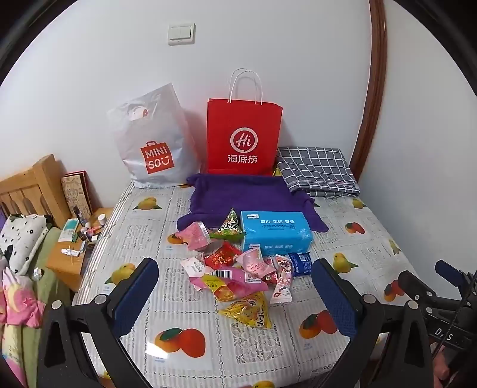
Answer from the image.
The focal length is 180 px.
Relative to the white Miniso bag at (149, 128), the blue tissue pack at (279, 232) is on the right in the image.
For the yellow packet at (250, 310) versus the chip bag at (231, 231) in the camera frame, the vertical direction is down.
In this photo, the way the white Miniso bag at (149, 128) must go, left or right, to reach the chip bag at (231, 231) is right.
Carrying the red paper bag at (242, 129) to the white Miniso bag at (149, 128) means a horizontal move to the left in the frame.
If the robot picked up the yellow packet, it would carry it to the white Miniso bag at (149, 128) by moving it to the left in the frame.
